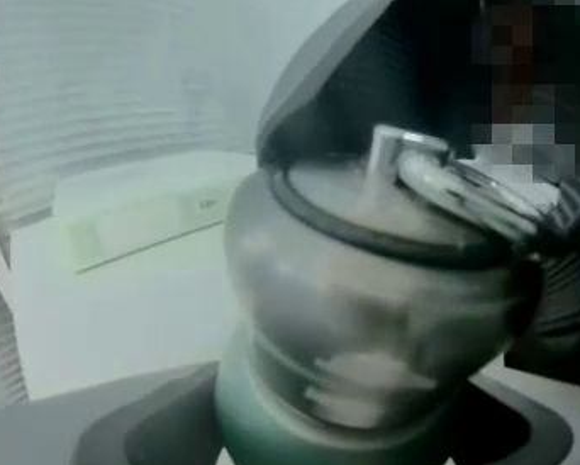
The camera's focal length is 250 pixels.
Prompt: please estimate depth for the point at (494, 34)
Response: It's about 6.6 cm away.

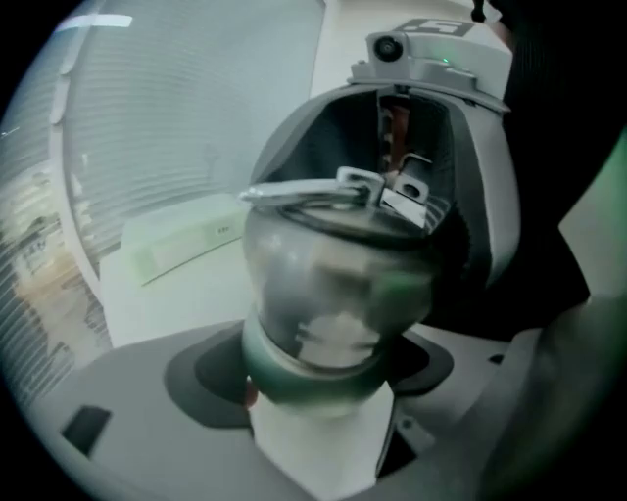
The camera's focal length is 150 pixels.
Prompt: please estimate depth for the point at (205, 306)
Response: It's about 14.7 cm away.

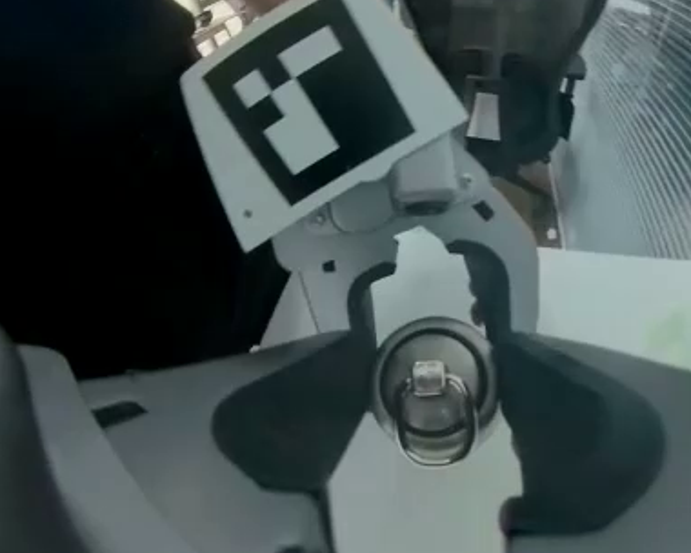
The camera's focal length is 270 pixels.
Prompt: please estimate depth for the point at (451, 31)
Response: It's about 45.3 cm away.

